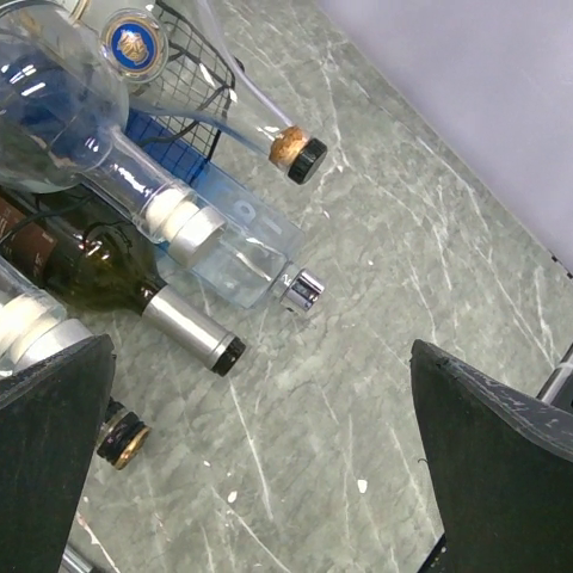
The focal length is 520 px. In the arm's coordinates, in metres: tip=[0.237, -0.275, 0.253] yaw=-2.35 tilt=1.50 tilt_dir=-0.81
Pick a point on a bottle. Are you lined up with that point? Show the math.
Bottle: at (80, 251)
Going straight down, the gripper lands at: (126, 508)
Error right in the picture ≈ -0.065 m
Error up in the picture ≈ 0.131 m
Picture right, in the arm's axes = (cos(yaw), sin(yaw)) = (cos(-2.35), sin(-2.35)) = (-0.703, -0.711)
Picture up, in the arm's axes = (-sin(yaw), cos(yaw)) = (0.711, -0.703)
Move = error right · picture right + error up · picture up = -0.065 · (-0.703, -0.711) + 0.131 · (0.711, -0.703) = (0.139, -0.046) m
Goal = tip + move = (0.237, -0.275) + (0.139, -0.046) = (0.376, -0.321) m
Distance to move = √(0.139² + (-0.046)²) = 0.146 m
Lined up (within 0.02 m)? 0.146 ≥ 0.02, so no
